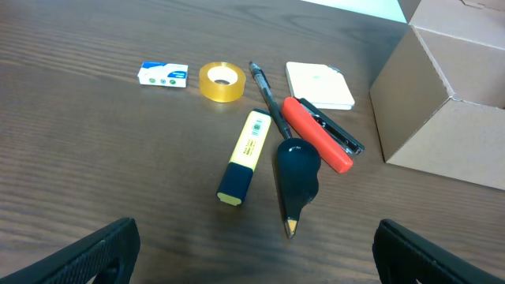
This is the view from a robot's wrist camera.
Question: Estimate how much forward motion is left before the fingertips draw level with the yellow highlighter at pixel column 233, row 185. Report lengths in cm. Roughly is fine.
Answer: 11cm

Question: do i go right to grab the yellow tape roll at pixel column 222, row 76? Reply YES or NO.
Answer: NO

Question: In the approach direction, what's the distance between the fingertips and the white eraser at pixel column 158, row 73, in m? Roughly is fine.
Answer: 0.23m

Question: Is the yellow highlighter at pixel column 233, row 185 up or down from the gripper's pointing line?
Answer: down

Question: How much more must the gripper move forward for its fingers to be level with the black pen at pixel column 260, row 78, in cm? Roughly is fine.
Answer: 26cm

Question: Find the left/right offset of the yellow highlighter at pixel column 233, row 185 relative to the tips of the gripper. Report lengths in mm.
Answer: left: 17mm

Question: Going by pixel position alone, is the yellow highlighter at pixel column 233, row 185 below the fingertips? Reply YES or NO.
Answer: NO

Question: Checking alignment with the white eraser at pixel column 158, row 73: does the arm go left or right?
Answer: left

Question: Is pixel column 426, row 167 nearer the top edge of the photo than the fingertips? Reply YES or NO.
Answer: YES

